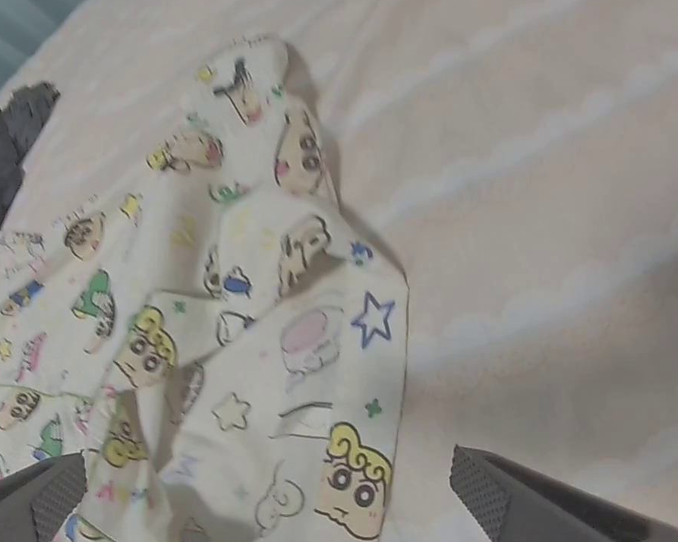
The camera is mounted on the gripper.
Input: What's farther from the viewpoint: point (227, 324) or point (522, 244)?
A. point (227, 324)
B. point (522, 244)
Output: A
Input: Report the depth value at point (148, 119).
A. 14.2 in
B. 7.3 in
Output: A
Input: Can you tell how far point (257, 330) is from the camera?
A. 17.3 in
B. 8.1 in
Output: B
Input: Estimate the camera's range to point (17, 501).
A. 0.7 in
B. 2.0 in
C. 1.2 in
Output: B
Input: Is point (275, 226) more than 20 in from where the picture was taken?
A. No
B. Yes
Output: A
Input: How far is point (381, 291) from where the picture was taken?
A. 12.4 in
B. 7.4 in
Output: B
